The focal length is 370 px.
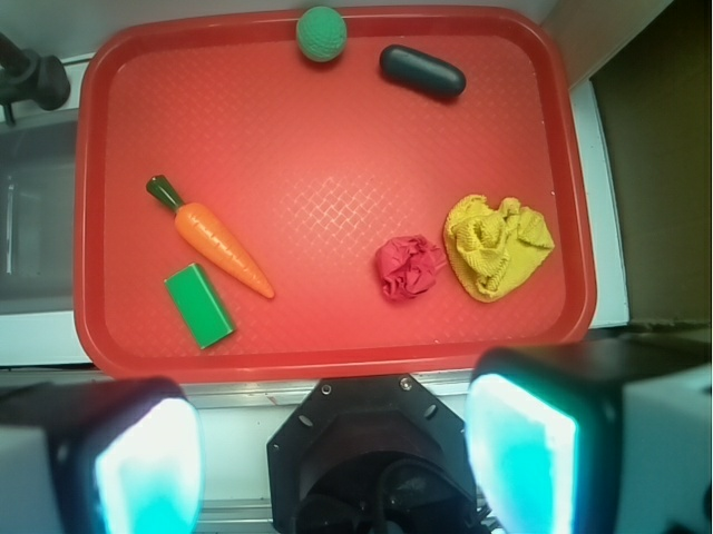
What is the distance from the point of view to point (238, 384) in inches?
11.49

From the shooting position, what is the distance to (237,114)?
0.994 ft

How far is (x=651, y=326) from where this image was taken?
0.285 m

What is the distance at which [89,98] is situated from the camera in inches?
11.70

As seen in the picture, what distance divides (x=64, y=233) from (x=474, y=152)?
36.0cm

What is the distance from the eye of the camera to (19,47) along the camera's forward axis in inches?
11.88

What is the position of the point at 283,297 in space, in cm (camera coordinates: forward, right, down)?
(29.3, -4.4, 2.0)

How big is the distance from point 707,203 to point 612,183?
9.5 cm

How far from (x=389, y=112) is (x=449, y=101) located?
2.12 inches

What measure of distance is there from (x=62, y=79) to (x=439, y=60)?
0.335m

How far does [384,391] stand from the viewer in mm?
282

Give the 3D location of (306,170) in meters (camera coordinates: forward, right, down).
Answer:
(0.301, -0.026, -0.083)

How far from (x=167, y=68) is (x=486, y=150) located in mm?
284

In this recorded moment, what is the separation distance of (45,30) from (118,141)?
5.23 inches

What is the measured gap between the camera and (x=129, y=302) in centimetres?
29.2

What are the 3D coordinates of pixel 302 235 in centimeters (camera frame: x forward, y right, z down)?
(29.7, -2.9, -3.0)

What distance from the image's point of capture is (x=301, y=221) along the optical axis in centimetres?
29.8

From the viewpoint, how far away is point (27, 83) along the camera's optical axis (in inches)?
11.16
